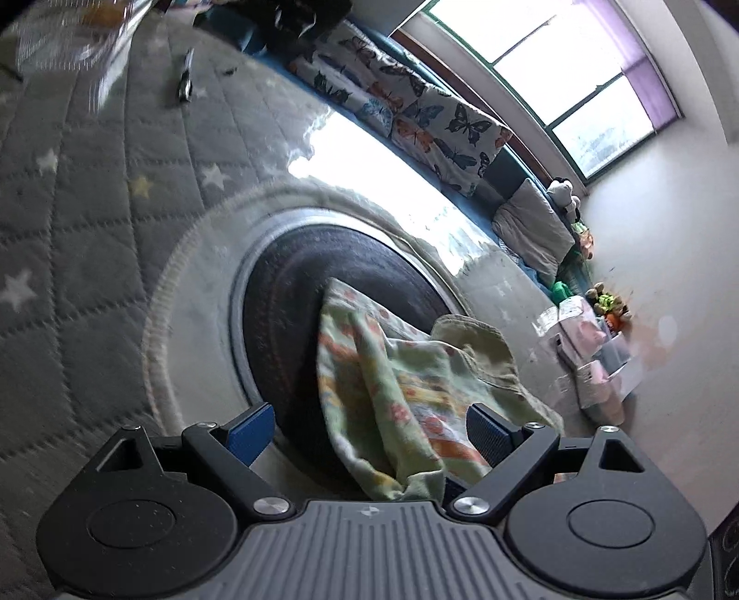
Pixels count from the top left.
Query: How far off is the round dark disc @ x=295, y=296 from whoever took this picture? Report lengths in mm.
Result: Roughly 228 mm.
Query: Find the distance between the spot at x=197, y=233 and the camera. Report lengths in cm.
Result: Roughly 19.4 cm.
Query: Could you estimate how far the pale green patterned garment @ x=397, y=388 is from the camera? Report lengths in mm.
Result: Roughly 193 mm.
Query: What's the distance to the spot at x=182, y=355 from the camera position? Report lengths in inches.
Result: Roughly 6.2 in.
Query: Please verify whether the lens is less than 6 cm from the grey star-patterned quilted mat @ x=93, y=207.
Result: No.
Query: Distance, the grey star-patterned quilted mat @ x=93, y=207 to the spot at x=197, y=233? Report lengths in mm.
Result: Roughly 75 mm.
